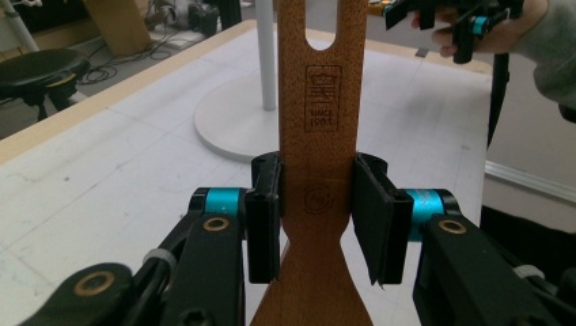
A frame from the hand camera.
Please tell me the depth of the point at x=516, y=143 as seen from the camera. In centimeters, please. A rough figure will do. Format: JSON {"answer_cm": 137}
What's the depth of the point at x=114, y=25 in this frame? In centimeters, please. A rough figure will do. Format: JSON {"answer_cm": 191}
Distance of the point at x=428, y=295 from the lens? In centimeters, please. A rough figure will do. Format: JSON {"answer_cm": 6}
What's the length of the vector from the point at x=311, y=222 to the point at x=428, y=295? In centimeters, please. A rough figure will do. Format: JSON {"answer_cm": 4}
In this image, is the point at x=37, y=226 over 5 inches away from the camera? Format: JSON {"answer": true}
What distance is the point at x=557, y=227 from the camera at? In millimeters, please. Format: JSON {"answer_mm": 1029}
